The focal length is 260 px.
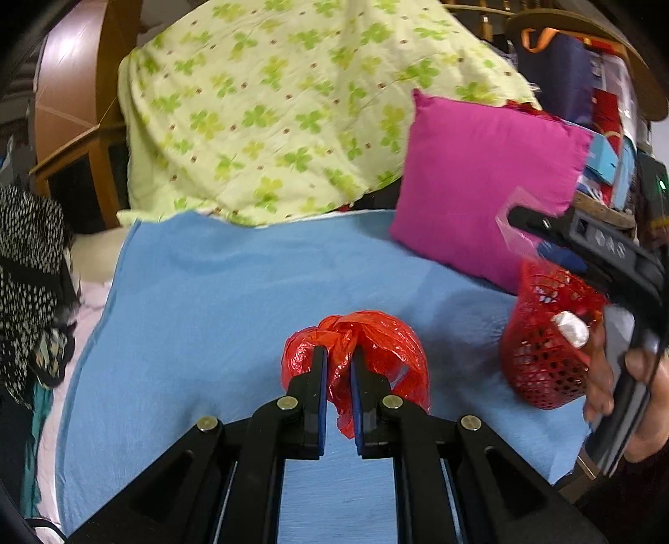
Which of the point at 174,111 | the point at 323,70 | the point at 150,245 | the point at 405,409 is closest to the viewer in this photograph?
the point at 405,409

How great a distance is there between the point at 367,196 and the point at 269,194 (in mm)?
351

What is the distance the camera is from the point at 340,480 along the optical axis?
207 mm

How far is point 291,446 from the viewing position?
0.198 ft

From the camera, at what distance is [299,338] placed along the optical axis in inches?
4.86

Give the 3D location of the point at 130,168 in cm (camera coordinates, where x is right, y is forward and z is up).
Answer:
(-80.2, 69.0, 46.7)

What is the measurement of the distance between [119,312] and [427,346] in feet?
1.96

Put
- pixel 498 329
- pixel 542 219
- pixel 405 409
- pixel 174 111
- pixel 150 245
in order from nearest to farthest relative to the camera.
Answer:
pixel 405 409, pixel 542 219, pixel 498 329, pixel 150 245, pixel 174 111

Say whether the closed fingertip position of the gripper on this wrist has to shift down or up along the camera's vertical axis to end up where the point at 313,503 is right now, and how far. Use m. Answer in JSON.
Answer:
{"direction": "down", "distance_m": 0.176}

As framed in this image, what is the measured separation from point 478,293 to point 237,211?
72.3cm

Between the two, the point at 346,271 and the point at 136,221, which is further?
the point at 136,221

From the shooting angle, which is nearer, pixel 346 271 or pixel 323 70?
pixel 346 271

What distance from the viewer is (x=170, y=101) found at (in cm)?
61.2

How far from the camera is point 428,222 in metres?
0.49

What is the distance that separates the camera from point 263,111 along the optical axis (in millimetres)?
755

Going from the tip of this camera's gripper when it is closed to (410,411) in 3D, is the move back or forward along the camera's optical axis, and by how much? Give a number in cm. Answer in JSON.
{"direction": "back", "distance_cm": 6.4}

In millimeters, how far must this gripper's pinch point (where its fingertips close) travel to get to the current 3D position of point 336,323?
18

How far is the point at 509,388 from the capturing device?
10.93 inches

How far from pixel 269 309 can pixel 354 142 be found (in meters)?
0.70

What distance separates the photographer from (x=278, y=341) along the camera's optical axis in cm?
36.2

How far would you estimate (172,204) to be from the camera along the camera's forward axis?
788 mm

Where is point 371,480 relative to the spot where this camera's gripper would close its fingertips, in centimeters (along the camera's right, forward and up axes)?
(3.8, 7.4, -16.0)

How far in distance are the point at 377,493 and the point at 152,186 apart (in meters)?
1.11

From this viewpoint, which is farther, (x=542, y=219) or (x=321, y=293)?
(x=321, y=293)

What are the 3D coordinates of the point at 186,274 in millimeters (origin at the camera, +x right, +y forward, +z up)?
(-325, 500, 28)

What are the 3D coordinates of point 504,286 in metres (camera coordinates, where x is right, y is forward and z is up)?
(0.343, 0.434, 0.003)

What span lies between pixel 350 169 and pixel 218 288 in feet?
2.14
